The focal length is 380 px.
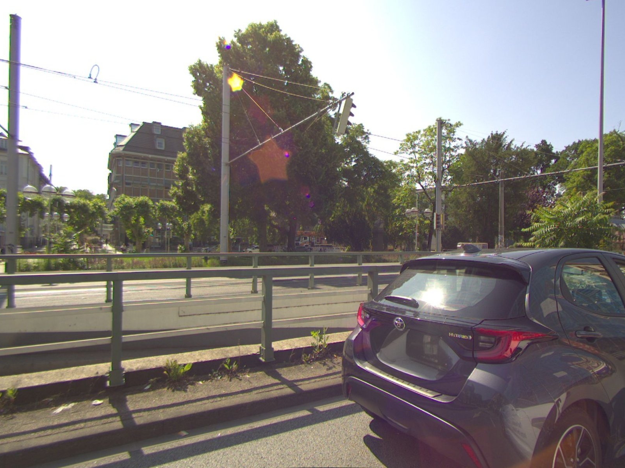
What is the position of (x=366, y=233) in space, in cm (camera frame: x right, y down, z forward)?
(702, -6, 4966)

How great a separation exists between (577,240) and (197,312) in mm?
8788

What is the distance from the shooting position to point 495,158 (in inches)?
1419

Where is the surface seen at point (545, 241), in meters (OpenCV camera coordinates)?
(5.46, 0.16, 8.78)

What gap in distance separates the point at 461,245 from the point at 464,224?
689 cm

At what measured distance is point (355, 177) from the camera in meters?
39.9

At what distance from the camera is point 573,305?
2345mm

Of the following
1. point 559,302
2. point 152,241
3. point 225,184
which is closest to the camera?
point 559,302

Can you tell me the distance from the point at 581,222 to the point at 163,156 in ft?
230

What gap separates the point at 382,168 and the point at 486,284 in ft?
129

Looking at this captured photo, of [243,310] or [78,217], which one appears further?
[78,217]

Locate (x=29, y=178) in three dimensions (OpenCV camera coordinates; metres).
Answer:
(-46.88, -8.86, 66.27)

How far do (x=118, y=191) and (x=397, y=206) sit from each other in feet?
151

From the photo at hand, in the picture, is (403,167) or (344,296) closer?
(344,296)

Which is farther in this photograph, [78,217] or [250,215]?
[78,217]

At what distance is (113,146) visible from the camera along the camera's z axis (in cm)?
6877

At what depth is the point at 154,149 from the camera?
6909cm

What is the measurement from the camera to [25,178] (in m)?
62.3

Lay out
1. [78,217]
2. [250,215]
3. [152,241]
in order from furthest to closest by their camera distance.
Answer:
[152,241]
[78,217]
[250,215]

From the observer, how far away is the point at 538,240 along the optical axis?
8.92m

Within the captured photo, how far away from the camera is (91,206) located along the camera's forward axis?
1821 inches

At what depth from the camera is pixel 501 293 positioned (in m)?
2.03

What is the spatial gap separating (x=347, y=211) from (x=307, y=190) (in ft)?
94.8
